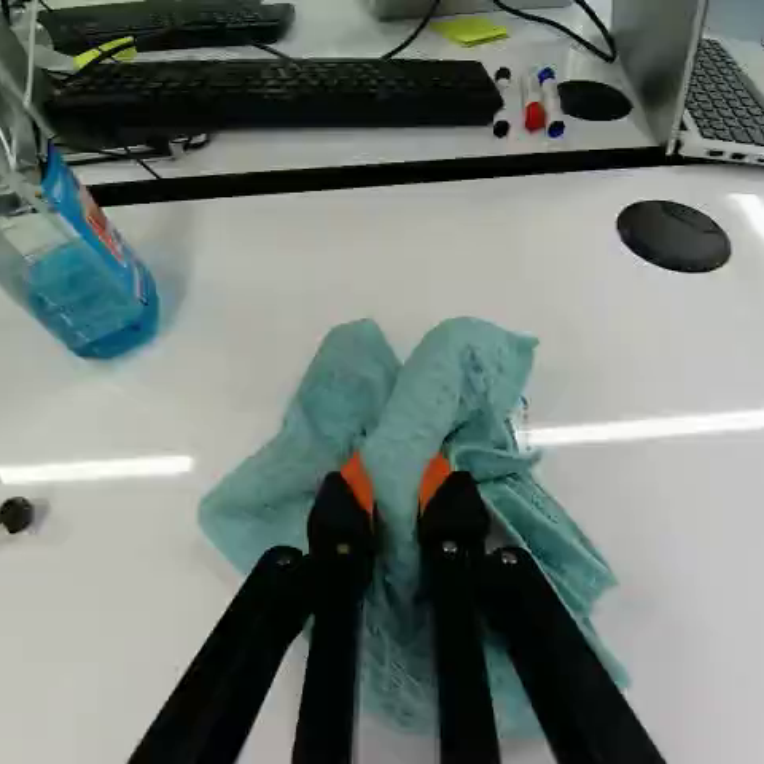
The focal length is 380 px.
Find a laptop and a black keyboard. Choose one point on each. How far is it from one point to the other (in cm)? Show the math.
Laptop: pixel (720, 99), depth ≈ 39.3 cm
Black keyboard: pixel (158, 99), depth ≈ 35.1 cm
Difference in the image plane ≈ 57.2 cm
Depth difference = 39.3 - 35.1 = 4.2 cm
Distance = √(difference in the image plane² + depth difference²) = √(57.2² + 4.2²) = 57.4 cm
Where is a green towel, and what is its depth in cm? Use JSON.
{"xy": [451, 398], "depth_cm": 16.7}
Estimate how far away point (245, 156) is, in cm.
36.1
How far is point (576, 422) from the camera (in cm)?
22.9
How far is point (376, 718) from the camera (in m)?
0.148
